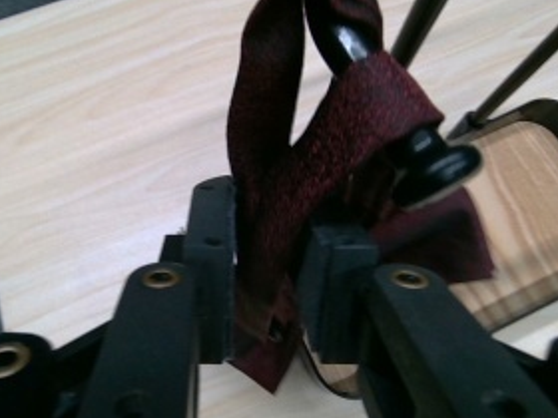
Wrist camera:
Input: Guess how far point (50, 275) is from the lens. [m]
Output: 0.241 m
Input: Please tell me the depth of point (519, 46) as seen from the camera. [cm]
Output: 32.1 cm
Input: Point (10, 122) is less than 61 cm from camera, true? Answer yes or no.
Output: yes
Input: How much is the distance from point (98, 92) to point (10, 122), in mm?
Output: 63 mm
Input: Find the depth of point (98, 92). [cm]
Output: 29.1 cm
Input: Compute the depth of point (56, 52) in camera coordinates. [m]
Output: 0.302 m
